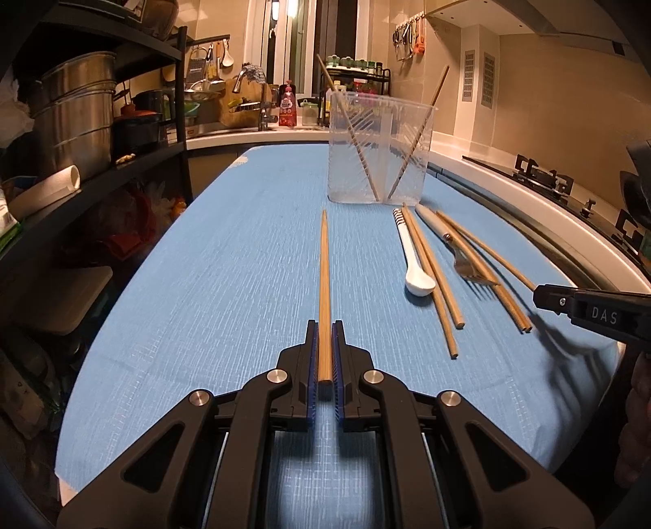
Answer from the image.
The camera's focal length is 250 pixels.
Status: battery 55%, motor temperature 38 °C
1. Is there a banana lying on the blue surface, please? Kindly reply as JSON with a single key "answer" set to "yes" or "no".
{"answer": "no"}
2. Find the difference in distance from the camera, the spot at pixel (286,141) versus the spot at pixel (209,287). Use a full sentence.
Compared with the spot at pixel (209,287), the spot at pixel (286,141) is farther from the lens by 702 millimeters.
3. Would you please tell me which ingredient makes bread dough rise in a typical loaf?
Yeast typically makes bread dough rise.
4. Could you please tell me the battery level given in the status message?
The battery level is 55%.
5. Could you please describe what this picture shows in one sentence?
A black two-fingered gripper is at a wooden chopstick on a blue-covered surface in a kitchen, with more chopsticks, a white spoon, a fork and a clear container nearby.
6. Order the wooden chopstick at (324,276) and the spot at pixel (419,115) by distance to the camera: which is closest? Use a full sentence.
Of the wooden chopstick at (324,276) and the spot at pixel (419,115), the lower depth value goes to the wooden chopstick at (324,276).
